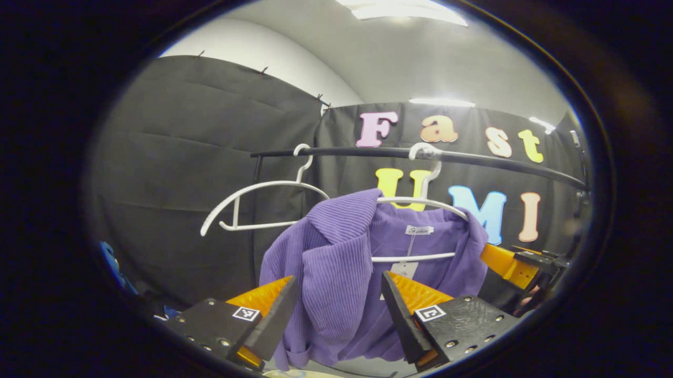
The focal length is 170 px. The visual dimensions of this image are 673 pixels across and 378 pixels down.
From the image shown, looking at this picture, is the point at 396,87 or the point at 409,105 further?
the point at 396,87

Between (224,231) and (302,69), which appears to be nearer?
(224,231)

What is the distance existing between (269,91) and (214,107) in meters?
0.46

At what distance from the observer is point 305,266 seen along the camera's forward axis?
17.2 cm

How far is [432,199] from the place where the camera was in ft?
2.48

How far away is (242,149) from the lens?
840 millimetres

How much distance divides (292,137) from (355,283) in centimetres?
115.4

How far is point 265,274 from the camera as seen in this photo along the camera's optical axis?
0.645 feet

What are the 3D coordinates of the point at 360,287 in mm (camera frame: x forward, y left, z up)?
(171, -30, -131)

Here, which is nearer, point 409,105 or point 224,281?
point 224,281

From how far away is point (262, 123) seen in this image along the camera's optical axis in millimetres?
929

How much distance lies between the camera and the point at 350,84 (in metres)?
2.17

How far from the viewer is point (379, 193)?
8.58 inches

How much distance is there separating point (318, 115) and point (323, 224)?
1.39 m

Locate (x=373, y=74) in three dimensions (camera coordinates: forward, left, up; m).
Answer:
(1.820, -0.543, 1.965)

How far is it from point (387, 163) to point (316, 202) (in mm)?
522

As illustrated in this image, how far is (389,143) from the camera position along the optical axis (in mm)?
986

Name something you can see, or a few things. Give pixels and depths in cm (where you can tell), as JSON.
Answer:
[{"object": "black rail", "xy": [473, 160], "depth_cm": 20.2}, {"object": "white hanger", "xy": [420, 200]}]
